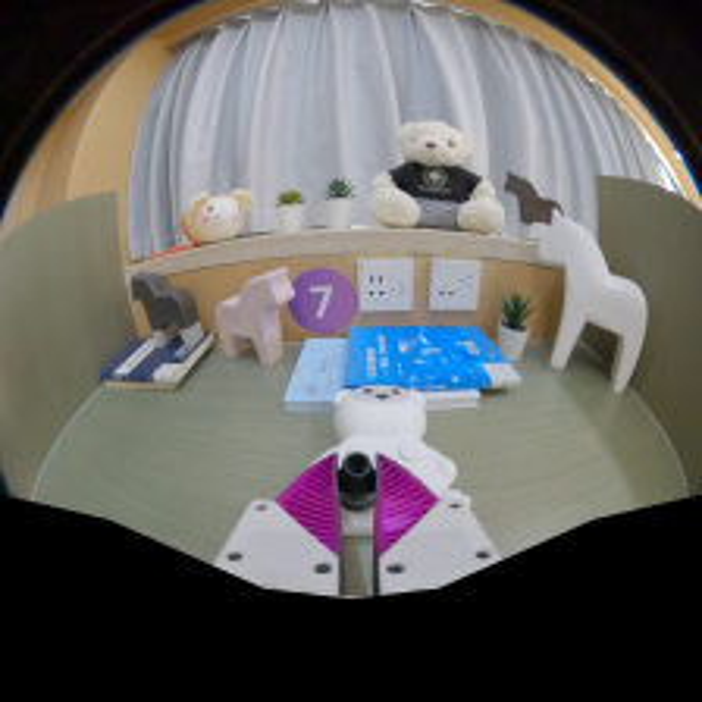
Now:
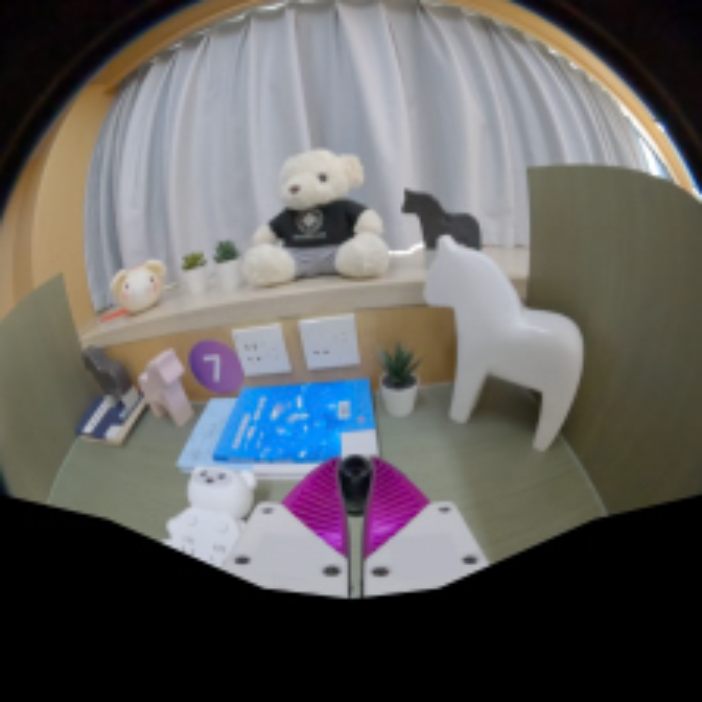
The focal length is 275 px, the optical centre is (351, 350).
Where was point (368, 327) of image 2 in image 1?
[488, 275]
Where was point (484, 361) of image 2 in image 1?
[585, 309]
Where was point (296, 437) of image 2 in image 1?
[439, 366]
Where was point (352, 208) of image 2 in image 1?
[469, 175]
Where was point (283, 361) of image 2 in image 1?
[406, 299]
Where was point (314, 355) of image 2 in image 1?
[439, 296]
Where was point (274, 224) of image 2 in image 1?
[395, 174]
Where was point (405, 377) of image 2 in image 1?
[517, 324]
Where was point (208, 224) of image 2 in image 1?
[279, 180]
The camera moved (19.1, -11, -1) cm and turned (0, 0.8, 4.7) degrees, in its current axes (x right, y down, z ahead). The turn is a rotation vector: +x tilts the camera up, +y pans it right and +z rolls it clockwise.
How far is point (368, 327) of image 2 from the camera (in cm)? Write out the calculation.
In image 1: (488, 275)
Lens distortion: too large to triangulate
Estimated depth ≈ 42.8 cm
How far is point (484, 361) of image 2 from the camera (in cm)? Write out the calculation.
In image 1: (585, 309)
Lens distortion: too large to triangulate
Estimated depth ≈ 32.4 cm
